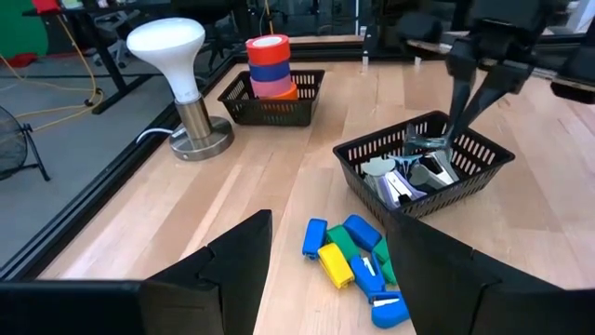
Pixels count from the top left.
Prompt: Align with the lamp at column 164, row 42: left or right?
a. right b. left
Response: b

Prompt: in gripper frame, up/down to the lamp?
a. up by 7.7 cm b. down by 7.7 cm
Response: a

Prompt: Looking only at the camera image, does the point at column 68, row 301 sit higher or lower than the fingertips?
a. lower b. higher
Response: a

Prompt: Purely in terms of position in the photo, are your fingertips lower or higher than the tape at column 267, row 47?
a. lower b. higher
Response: a

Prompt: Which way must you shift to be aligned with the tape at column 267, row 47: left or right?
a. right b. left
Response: b

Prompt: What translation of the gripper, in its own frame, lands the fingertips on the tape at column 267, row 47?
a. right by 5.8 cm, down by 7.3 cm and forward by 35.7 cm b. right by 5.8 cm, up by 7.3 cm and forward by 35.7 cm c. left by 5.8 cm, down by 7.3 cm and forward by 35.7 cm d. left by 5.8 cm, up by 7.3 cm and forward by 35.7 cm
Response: d

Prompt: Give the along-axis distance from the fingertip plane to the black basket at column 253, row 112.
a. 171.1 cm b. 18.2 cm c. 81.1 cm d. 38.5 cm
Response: d

